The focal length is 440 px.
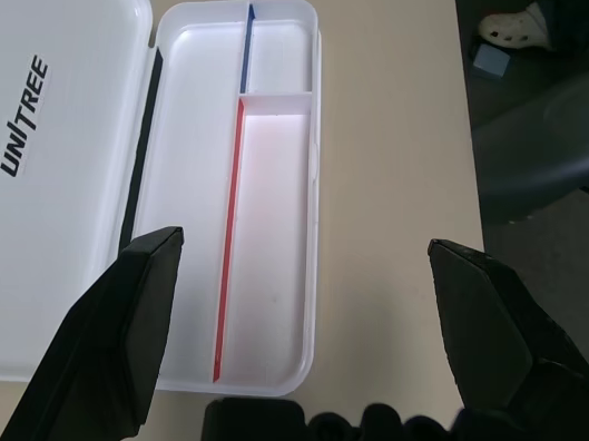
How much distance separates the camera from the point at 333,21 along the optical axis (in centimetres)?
24.6

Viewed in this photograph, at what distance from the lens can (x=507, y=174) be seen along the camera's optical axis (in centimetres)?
39.3

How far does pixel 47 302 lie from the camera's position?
16.6cm

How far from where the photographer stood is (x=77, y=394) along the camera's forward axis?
0.069m

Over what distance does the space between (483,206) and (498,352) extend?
364 mm

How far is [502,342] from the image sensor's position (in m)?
0.085

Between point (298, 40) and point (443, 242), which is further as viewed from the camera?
point (298, 40)

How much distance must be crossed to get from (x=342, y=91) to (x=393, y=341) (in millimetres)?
126

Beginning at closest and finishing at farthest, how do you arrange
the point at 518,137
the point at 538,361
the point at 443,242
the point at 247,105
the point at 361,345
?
1. the point at 538,361
2. the point at 443,242
3. the point at 361,345
4. the point at 247,105
5. the point at 518,137

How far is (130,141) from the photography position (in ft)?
0.694

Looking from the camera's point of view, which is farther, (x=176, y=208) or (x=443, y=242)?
(x=176, y=208)

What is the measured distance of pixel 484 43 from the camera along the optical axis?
1139mm

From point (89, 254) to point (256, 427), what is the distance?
149 millimetres

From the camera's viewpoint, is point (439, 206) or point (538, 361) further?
point (439, 206)

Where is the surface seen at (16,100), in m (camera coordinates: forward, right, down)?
(0.169, -0.110, -0.047)

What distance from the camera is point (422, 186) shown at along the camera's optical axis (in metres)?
0.204

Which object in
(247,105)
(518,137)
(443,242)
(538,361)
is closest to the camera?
(538,361)

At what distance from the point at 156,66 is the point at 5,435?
0.208 meters

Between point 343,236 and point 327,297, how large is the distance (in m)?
0.029

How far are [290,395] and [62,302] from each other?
3.87 inches

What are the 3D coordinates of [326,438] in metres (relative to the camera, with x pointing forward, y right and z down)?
(0.064, 0.005, 0.032)

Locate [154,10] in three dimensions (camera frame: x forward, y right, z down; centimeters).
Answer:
(26.1, -8.4, -12.5)

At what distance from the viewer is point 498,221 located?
1.435ft
